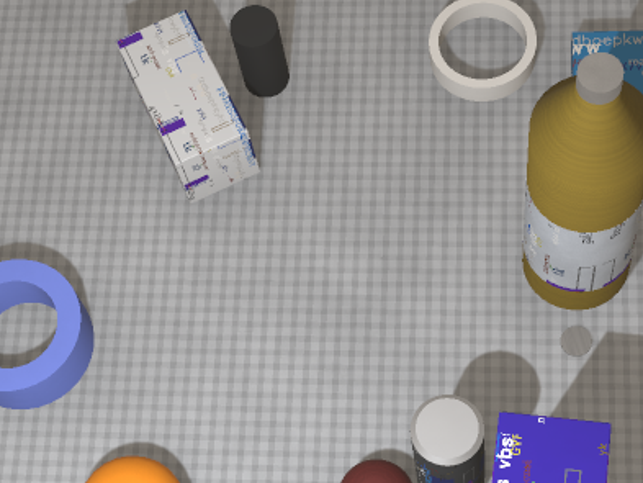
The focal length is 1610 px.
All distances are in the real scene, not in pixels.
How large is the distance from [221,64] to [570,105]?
1.470 ft

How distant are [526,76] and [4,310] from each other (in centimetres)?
48.9

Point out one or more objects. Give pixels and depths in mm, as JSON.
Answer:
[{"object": "bottle", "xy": [586, 184], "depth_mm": 1100}]

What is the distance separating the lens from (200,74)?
53.06 inches

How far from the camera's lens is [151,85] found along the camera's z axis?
134.8cm

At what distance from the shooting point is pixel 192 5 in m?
1.466

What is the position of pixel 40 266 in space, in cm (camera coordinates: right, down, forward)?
(-23.1, 2.0, 132.1)

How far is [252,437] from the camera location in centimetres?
129.5

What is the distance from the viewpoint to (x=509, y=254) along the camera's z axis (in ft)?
4.389

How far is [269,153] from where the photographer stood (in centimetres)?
139.8

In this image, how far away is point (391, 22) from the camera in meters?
1.439

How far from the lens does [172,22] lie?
1.371 m

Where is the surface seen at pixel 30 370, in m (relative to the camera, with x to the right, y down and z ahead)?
(-0.233, 0.104, 1.285)
